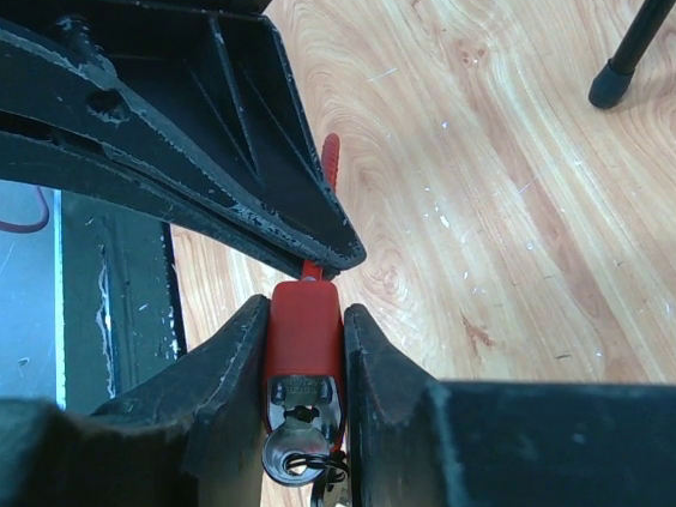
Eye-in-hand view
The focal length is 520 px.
[INFO] pixel (115, 243) depth (from camera): 45.4 cm.
[INFO] pixel (272, 442) depth (from camera): 10.8 cm.
[INFO] pixel (107, 357) range from camera: 41.5 cm.
[INFO] pixel (656, 355) or pixel (336, 28) farther away: Pixel (336, 28).
[INFO] d(pixel (336, 28), pixel (144, 185)): 34.1 cm.
